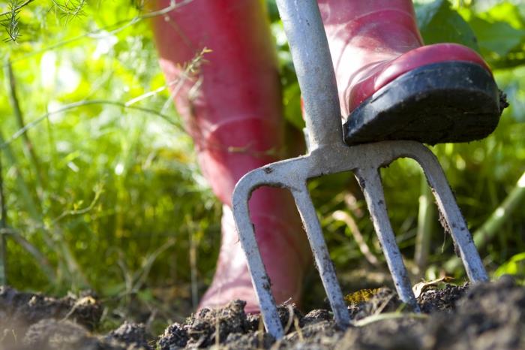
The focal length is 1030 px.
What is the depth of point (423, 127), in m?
1.173
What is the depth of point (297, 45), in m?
1.216
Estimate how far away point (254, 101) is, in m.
1.563
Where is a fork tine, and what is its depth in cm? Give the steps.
Position in the image: (254, 258)
Endpoints: (238, 183), (275, 338)
Span in pixels = √((275 − 238)² + (338 − 183)²) = 159 px
True span ≈ 18.0 cm
Depth = focal length × true span ÷ span in pixels = 1030 × 18.0 ÷ 159 = 116.6 cm
